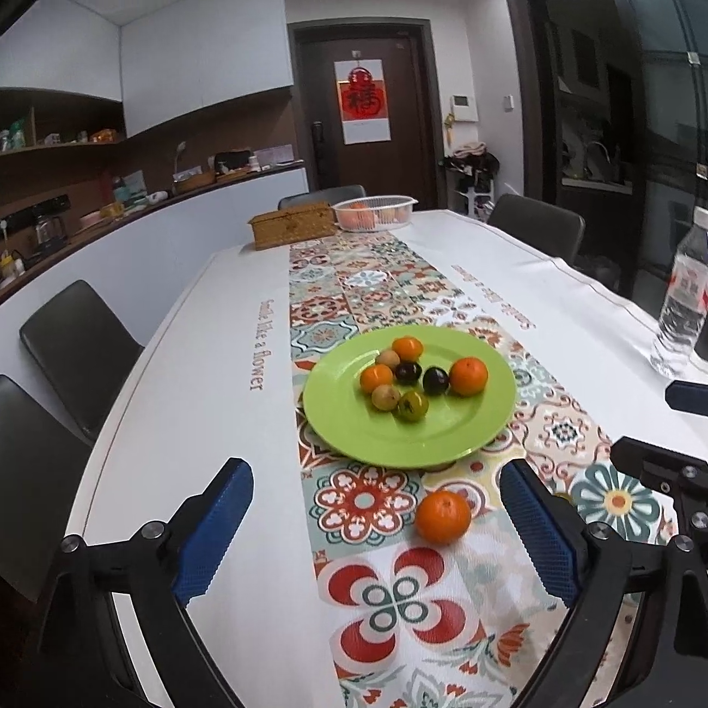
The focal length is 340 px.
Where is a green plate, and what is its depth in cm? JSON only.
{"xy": [457, 426], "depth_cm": 30.1}
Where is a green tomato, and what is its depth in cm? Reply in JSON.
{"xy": [412, 409], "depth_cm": 30.4}
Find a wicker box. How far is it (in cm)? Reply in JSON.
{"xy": [293, 225], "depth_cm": 92.4}
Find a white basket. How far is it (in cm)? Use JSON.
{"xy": [363, 214], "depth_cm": 90.9}
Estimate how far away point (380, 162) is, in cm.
208.1
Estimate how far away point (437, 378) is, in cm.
33.0
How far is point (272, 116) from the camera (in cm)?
157.2
